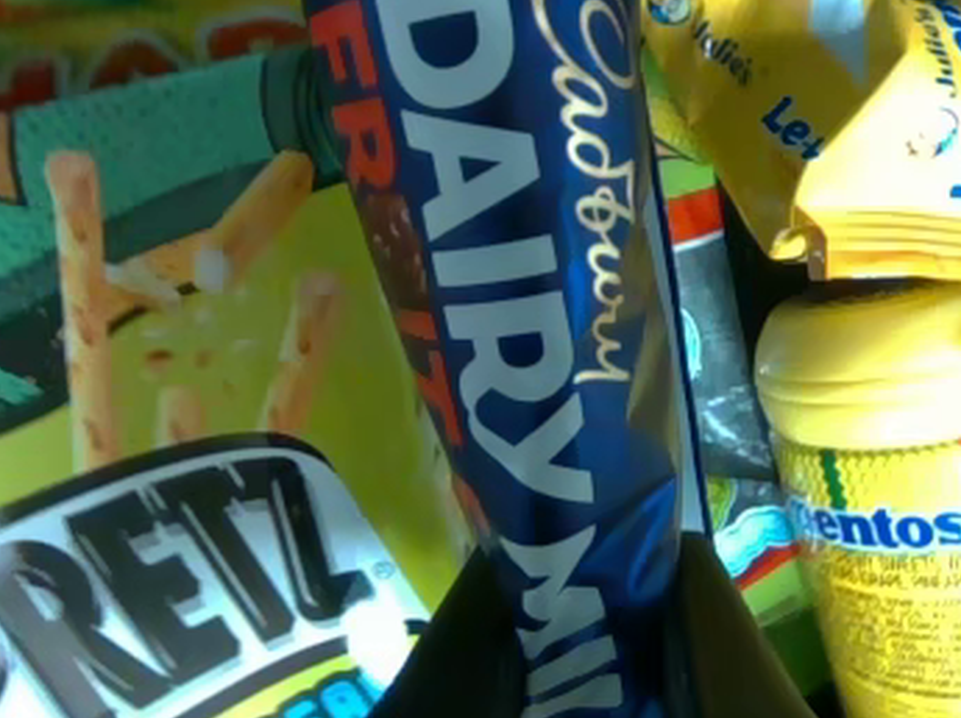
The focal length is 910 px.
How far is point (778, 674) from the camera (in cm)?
6.4
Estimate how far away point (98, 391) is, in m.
0.113
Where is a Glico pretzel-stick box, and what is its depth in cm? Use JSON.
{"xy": [57, 377], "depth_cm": 11.2}
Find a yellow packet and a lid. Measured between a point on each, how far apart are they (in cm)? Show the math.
Yellow packet: pixel (867, 109), depth ≈ 12.6 cm
Lid: pixel (923, 363), depth ≈ 13.4 cm
Gap across the image ≈ 3.8 cm
Depth gap = 13.4 − 12.6 = 0.8 cm
Straight-line distance = √(gap across the image² + depth gap²) = √(3.8² + 0.8²) = 3.9 cm
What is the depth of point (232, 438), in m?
0.116
